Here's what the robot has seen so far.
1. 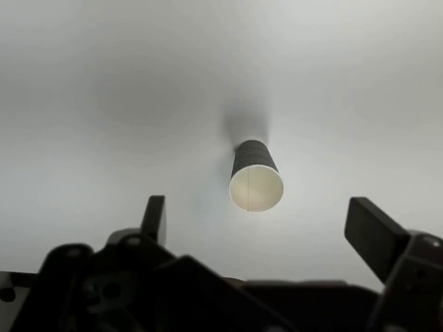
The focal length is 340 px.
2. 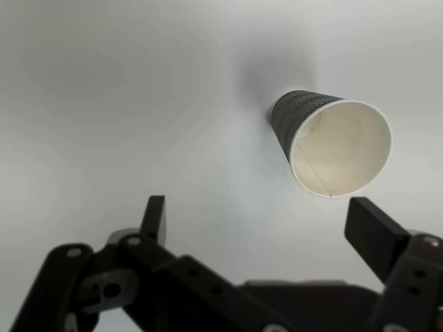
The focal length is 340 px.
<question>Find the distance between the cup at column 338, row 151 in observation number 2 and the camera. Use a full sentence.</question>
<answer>The depth of the cup at column 338, row 151 in observation number 2 is 36.2 centimetres.</answer>
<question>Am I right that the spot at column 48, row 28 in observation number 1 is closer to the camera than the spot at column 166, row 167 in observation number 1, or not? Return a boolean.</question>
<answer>true</answer>
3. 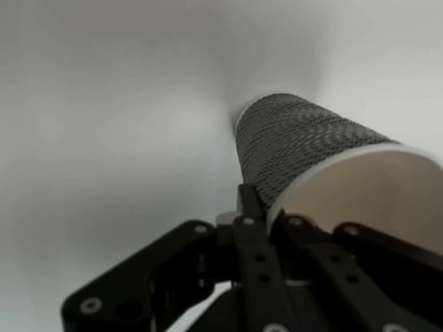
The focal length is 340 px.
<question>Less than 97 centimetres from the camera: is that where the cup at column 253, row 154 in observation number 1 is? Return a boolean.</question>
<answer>true</answer>
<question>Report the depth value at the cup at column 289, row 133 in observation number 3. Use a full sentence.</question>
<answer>The cup at column 289, row 133 in observation number 3 is at a depth of 17.1 centimetres.</answer>
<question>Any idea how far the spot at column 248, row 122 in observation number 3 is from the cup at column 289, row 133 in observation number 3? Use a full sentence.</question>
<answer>In the real scene, the spot at column 248, row 122 in observation number 3 and the cup at column 289, row 133 in observation number 3 are separated by 6.0 centimetres, point to point.</answer>
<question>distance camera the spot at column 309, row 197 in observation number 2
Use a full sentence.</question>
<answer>Along the camera's viewing axis, the spot at column 309, row 197 in observation number 2 is 47.0 centimetres out.</answer>
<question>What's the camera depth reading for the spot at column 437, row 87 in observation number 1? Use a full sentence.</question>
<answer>The depth at the spot at column 437, row 87 in observation number 1 is 59.3 centimetres.</answer>
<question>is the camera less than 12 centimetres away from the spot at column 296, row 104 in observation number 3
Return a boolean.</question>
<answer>false</answer>
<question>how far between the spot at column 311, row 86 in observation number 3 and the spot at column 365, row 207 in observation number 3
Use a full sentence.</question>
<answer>The real-world distance between the spot at column 311, row 86 in observation number 3 and the spot at column 365, row 207 in observation number 3 is approximately 9.6 centimetres.</answer>
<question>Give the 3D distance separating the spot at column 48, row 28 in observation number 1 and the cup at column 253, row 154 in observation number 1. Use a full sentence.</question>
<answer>A string stretched from the spot at column 48, row 28 in observation number 1 to the cup at column 253, row 154 in observation number 1 would measure 40.1 centimetres.</answer>
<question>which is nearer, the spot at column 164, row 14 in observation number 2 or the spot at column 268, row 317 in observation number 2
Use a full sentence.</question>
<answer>Between the spot at column 164, row 14 in observation number 2 and the spot at column 268, row 317 in observation number 2, the one more in the foreground is the spot at column 268, row 317 in observation number 2.</answer>
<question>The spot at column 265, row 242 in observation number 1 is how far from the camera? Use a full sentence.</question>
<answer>Seen from the camera, the spot at column 265, row 242 in observation number 1 lies at a depth of 76.7 centimetres.</answer>
